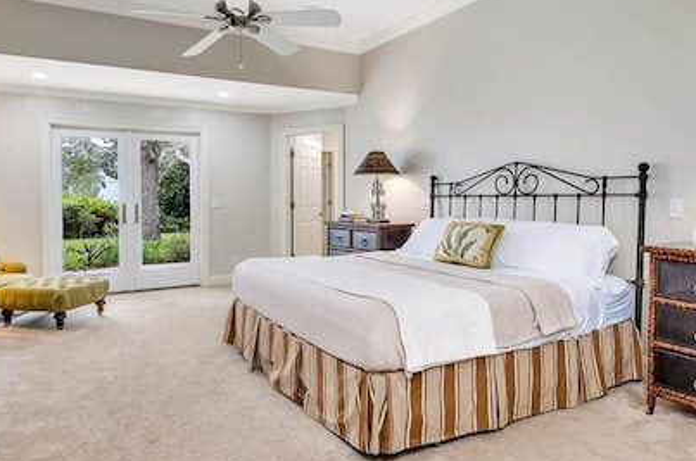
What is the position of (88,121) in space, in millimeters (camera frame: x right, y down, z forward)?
(-3093, -1294, 5938)

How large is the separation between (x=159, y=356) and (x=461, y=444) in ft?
7.75

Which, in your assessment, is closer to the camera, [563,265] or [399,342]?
[399,342]

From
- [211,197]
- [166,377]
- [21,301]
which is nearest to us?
[166,377]

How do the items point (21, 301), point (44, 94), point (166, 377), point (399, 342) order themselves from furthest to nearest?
1. point (44, 94)
2. point (21, 301)
3. point (166, 377)
4. point (399, 342)

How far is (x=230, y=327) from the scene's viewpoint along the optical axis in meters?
4.10

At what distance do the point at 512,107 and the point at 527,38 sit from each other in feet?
1.76

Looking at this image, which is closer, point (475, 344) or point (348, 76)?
point (475, 344)

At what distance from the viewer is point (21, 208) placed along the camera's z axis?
557 cm

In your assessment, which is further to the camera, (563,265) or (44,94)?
(44,94)

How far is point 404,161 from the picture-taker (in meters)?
5.57

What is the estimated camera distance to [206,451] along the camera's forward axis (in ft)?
7.87

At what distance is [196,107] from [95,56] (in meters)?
2.17

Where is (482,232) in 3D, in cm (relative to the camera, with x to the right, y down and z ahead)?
(93, 1, 370)

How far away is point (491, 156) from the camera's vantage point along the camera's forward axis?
4.58 m

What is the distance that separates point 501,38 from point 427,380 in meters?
3.14

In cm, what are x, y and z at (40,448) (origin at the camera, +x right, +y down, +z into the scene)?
(-148, 104, 238)

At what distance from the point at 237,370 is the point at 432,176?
9.01 ft

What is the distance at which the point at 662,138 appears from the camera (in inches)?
134

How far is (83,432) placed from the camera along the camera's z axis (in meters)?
2.55

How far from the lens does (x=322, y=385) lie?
269 centimetres

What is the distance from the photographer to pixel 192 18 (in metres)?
3.12

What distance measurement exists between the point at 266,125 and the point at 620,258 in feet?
16.2
